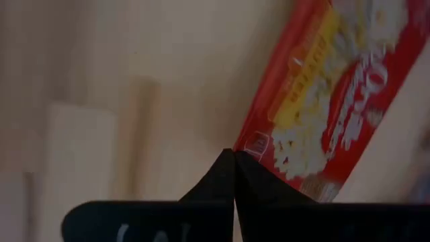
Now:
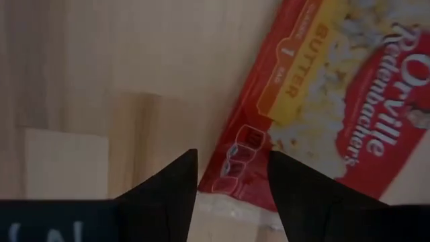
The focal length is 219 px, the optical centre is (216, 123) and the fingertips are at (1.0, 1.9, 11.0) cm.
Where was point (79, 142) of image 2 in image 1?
[92, 119]
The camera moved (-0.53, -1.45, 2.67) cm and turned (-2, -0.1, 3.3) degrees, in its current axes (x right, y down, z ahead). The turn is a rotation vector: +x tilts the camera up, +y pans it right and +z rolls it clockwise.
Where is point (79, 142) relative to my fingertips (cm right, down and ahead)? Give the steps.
Match in image 1: (92, 119)
Lens distortion: small
Without the rotation = (92, 119) rotated by (2, 0.1, -3.3) degrees = (92, 118)
Disparity in y = 118 - 142 = -24 px
Pixels from centre = 118 - 123 = -5 px
Depth = (focal length × move down - pixels from centre × move ahead) / disparity = (219 × (-1.45) - (-5) × 2.67) / (-24) = (-317.55 - (-13.35)) / (-24) = -304.2 / (-24) = 12.7 cm
Right of the camera = (x - centre x) × depth / focal length = (79 - 216) × 12.7 / 219 = -7.9 cm
Down from the camera = (y - centre y) × depth / focal length = (142 - 123) × 12.7 / 219 = 1.1 cm
From the fingertips = (right, down, depth) - fingertips = (-7.9, 1.1, 12.7) - (1.0, 1.9, 11.0) = (-8.9, -0.8, 1.7) cm
Would the fingertips close on that exact spot? no
